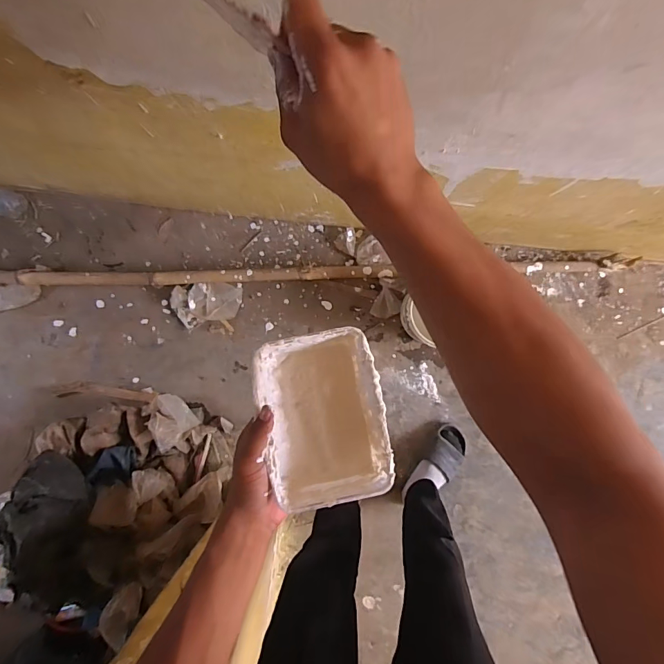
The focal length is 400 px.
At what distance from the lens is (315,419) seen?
452mm

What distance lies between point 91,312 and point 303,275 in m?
0.633

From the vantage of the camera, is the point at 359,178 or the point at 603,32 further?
the point at 603,32

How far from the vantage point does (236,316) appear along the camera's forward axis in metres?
1.152

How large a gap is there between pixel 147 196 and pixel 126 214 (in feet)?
0.331

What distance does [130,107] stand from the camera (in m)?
0.564

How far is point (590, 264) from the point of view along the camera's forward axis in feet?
3.378

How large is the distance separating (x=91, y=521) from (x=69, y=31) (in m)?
0.985

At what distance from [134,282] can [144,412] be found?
37.0 centimetres

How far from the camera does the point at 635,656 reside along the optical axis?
0.638 feet

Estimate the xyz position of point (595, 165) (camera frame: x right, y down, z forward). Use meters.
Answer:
(0.387, -0.244, 0.589)

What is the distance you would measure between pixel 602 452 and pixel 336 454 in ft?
0.906

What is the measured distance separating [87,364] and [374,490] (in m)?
1.058

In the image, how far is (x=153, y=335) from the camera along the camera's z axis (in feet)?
3.790

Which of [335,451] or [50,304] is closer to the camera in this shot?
[335,451]

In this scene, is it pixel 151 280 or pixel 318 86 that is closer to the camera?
pixel 318 86

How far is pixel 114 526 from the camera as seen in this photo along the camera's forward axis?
0.973 metres

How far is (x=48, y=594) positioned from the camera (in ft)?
3.020

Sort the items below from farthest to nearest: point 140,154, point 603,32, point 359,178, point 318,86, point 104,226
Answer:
1. point 104,226
2. point 140,154
3. point 603,32
4. point 359,178
5. point 318,86

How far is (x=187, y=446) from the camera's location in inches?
44.36

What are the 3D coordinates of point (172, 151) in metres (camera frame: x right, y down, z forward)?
(-0.288, -0.327, 0.726)

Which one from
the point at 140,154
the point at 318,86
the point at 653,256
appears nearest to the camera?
the point at 318,86

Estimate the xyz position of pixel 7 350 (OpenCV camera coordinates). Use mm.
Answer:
(-938, 53, 1163)
